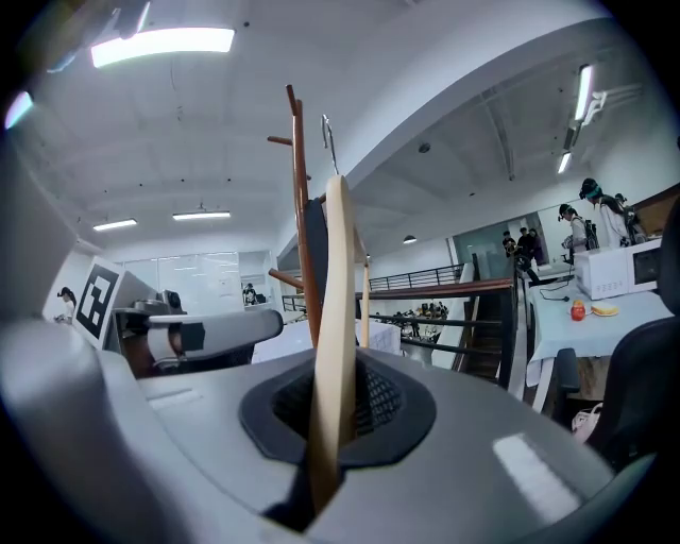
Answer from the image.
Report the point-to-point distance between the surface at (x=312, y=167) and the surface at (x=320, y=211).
about 7.7 feet
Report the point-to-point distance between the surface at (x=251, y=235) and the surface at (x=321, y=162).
about 10.2 feet
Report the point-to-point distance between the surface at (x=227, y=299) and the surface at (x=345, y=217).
about 14.8 feet
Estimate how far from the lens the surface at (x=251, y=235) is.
about 13.1 feet
